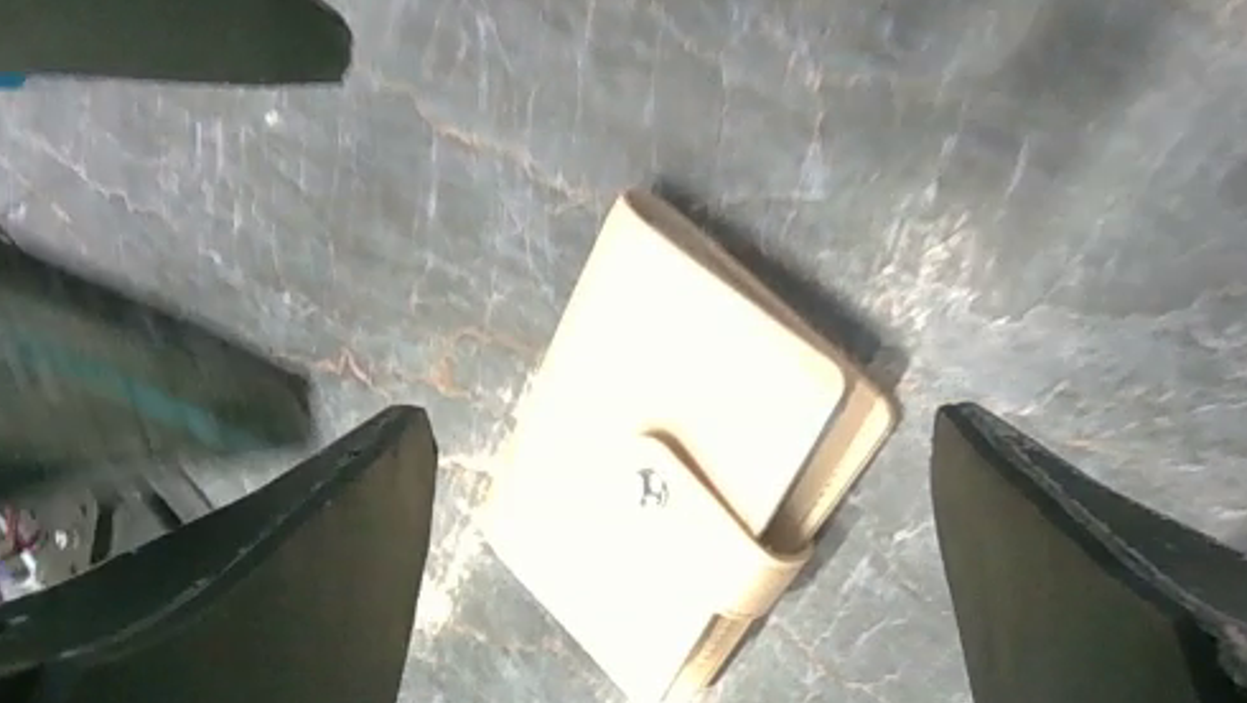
> Does the width of the tan leather-like folding card holder exceed 4.2 cm?
[A] Yes [B] No
[A]
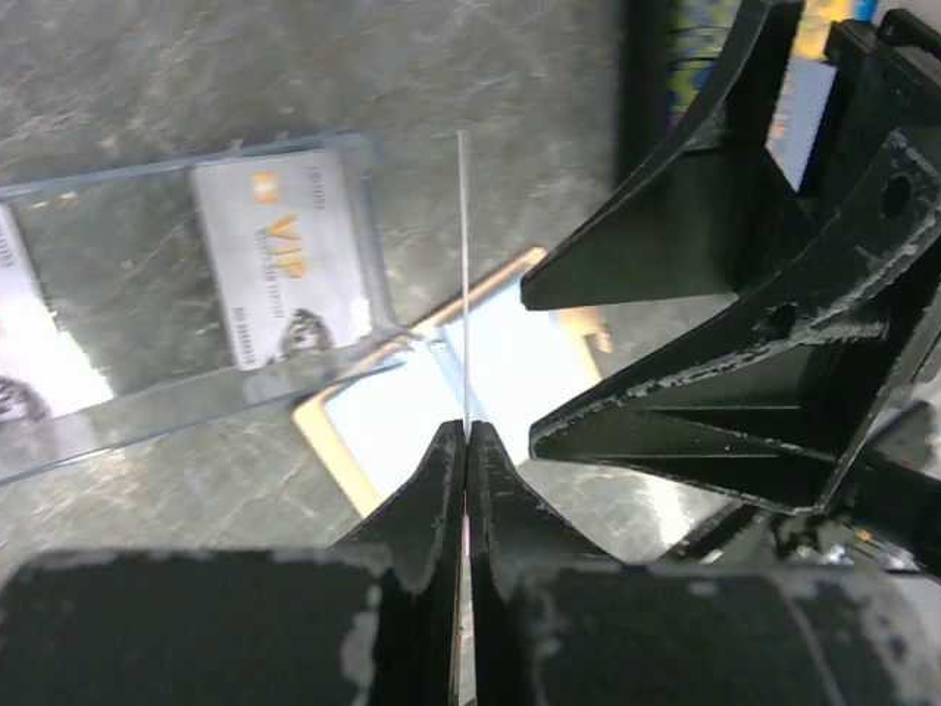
> Does the width of the card at column 272, row 199 exceed 10 cm?
[A] Yes [B] No
[B]
